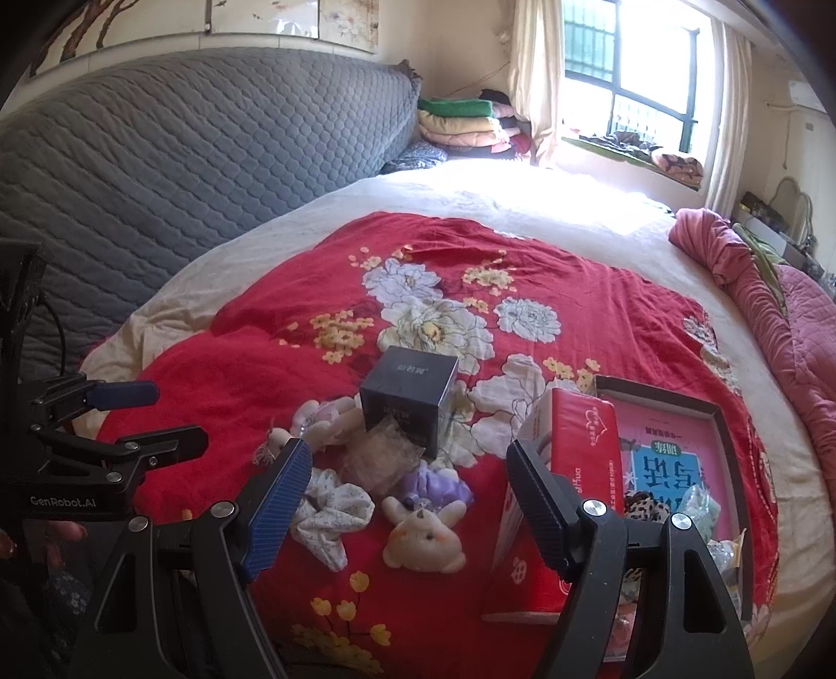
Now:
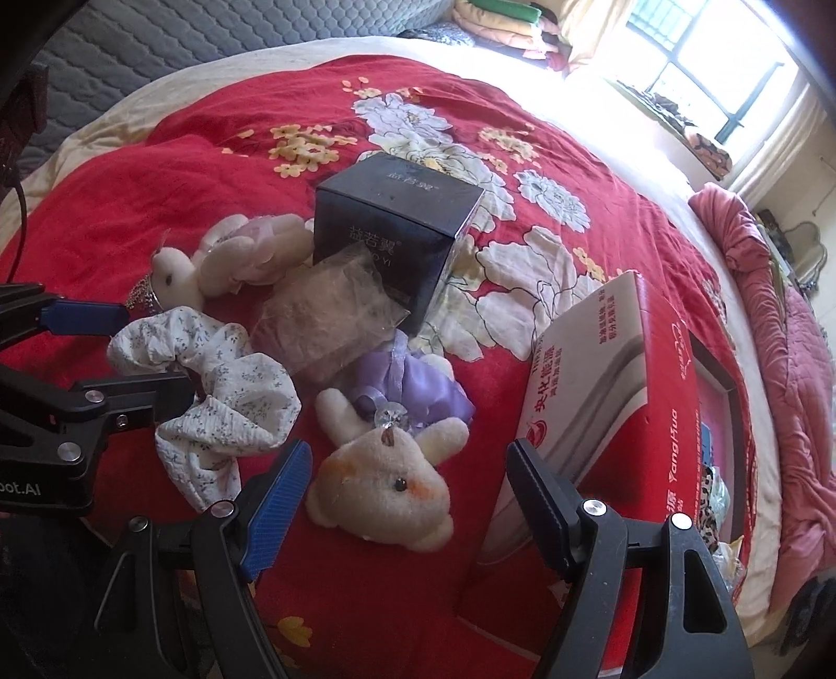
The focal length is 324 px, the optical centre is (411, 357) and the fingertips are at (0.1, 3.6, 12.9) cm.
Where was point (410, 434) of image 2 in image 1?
[433, 512]
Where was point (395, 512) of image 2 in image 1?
[429, 551]
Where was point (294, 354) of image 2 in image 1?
[367, 481]
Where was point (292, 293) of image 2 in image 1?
[359, 450]
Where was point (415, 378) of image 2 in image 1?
[433, 484]
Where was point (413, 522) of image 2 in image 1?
[440, 556]
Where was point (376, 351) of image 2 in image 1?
[411, 473]
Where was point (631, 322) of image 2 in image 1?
[547, 423]
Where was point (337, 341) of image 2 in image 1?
[388, 471]
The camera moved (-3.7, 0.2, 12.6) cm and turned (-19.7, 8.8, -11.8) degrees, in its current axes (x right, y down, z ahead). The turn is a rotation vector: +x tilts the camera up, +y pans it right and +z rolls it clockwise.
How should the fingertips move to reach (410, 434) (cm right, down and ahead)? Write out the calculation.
Same point in image 1: (433, 512)
Lens distortion: too large to triangulate
Depth ≈ 13.6 cm
Right of the camera = (x - centre x) * depth / focal length = (410 - 411) * 13.6 / 324 = 0.0 cm
Down from the camera = (y - centre y) * depth / focal length = (434 - 357) * 13.6 / 324 = 3.2 cm
From the fingertips = (right, down, depth) - fingertips = (0.0, 3.2, 13.6) - (0.1, 3.6, 12.9) = (-0.1, -0.4, 0.7) cm
Between the fingers? maybe
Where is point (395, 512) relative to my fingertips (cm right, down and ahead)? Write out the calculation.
Same point in image 1: (429, 551)
Lens distortion: too large to triangulate
Depth ≈ 11.1 cm
Right of the camera ≈ -0.6 cm
Down from the camera ≈ 5.8 cm
From the fingertips = (right, down, depth) - fingertips = (-0.6, 5.8, 11.1) - (0.1, 3.6, 12.9) = (-0.7, 2.2, -1.8) cm
Between the fingers? maybe
